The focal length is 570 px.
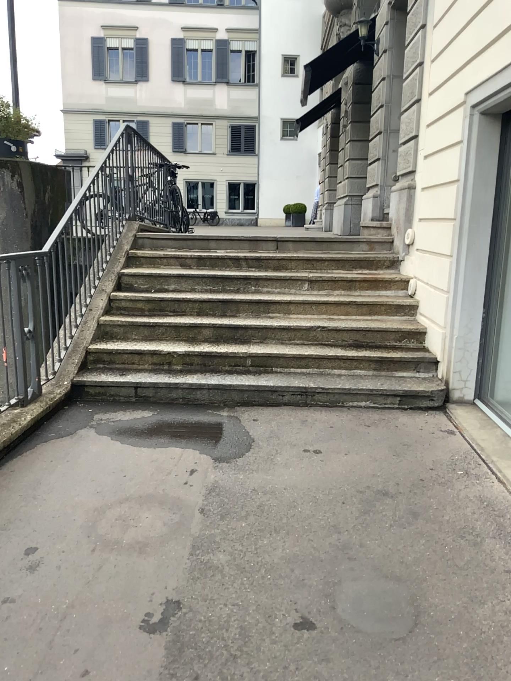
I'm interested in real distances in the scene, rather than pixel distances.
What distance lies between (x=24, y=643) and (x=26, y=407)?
2032 mm

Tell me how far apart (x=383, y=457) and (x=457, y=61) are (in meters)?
2.98

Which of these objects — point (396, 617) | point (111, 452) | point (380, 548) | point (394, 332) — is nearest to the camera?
point (396, 617)

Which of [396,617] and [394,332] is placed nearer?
[396,617]

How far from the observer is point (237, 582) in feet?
7.13

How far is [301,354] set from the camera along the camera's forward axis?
4.58 metres

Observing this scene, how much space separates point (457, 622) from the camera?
77.8 inches

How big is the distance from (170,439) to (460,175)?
2777 millimetres

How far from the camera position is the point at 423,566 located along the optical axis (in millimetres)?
2273

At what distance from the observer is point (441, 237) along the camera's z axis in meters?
4.54

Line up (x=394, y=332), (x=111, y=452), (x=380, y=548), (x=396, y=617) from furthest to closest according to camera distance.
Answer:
1. (x=394, y=332)
2. (x=111, y=452)
3. (x=380, y=548)
4. (x=396, y=617)

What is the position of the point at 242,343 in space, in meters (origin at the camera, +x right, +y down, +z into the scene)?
(-0.10, 0.09, 4.83)

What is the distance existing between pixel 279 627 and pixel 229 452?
4.74ft

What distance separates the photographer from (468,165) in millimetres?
4023

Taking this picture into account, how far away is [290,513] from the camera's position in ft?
8.82

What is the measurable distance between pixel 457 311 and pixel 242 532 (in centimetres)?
255

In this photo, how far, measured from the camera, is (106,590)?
2.11 meters

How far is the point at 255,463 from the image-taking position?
3.23m

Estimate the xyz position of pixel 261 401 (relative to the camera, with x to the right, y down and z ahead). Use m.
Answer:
(0.05, 0.52, 4.25)

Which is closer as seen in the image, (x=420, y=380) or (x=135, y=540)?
(x=135, y=540)

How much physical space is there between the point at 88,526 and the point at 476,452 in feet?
7.38

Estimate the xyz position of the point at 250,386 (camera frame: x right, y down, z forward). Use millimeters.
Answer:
(-32, 396, 4246)

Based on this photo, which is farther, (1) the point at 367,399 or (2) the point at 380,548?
(1) the point at 367,399
